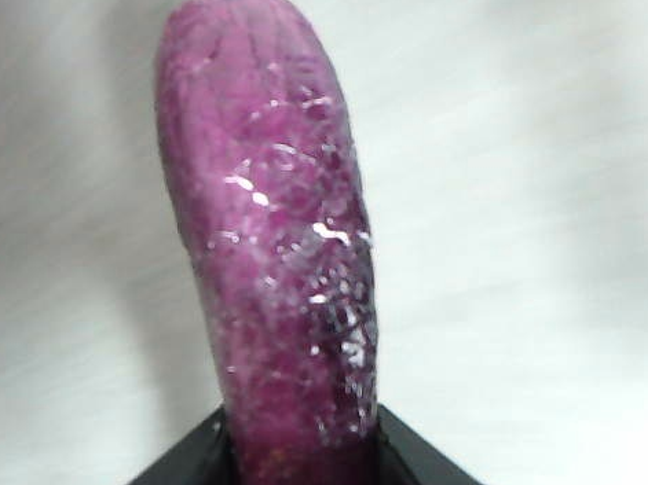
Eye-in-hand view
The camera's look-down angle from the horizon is 63 deg.
